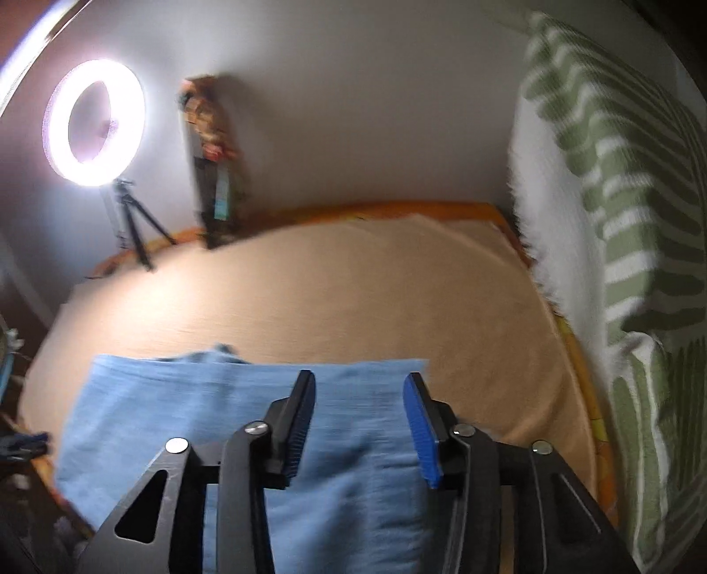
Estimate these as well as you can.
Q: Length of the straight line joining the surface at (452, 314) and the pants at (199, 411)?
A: roughly 11.0 in
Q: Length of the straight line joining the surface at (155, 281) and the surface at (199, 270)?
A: roughly 4.4 in
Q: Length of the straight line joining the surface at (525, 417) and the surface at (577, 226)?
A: roughly 9.7 in
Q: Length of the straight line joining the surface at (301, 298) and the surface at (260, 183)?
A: roughly 11.5 in
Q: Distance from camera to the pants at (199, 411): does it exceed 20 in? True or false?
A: false
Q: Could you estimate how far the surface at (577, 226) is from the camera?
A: roughly 10.1 in
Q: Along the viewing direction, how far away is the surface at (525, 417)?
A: roughly 7.9 in
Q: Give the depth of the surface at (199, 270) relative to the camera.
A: roughly 16.1 in
